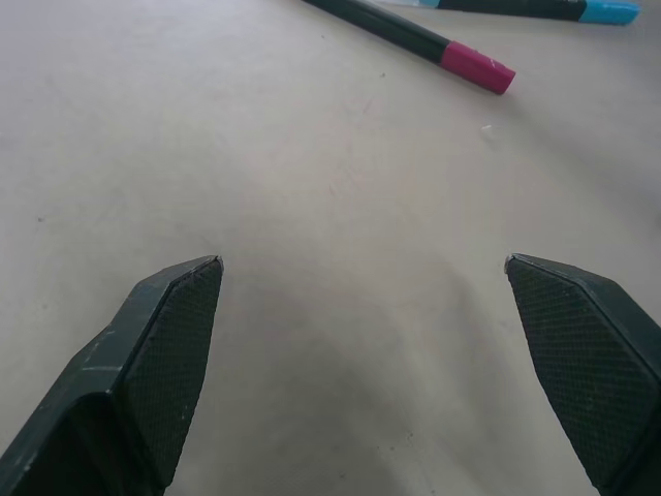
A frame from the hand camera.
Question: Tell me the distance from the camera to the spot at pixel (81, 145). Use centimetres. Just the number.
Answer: 13

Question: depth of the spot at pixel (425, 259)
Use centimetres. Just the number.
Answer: 13

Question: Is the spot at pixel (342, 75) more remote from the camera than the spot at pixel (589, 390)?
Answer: Yes.

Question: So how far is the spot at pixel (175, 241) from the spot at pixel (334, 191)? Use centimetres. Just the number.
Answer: 5

